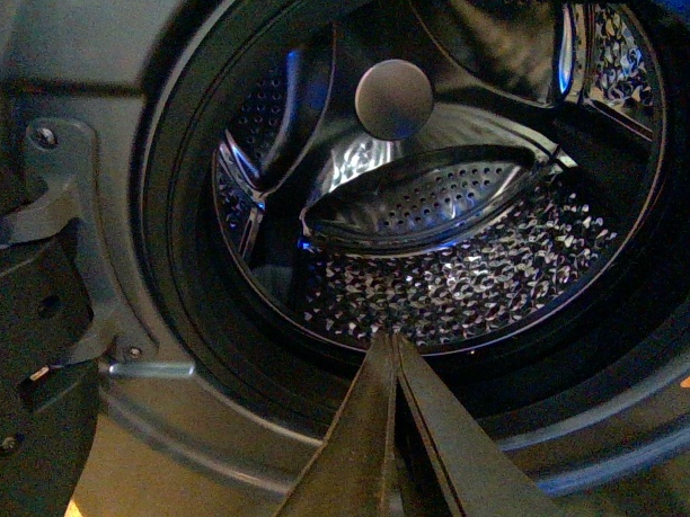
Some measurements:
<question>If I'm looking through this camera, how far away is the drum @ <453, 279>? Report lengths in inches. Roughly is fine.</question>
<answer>27 in</answer>
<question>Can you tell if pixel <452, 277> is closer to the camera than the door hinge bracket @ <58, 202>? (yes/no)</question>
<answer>No</answer>
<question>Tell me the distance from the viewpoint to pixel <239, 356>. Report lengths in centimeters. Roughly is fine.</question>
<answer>29 cm</answer>
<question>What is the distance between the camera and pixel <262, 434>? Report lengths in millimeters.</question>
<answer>334 mm</answer>
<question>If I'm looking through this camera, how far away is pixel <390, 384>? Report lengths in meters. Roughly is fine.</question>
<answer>0.08 m</answer>
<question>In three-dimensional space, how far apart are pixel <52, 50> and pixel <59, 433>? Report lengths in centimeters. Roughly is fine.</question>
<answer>20 cm</answer>
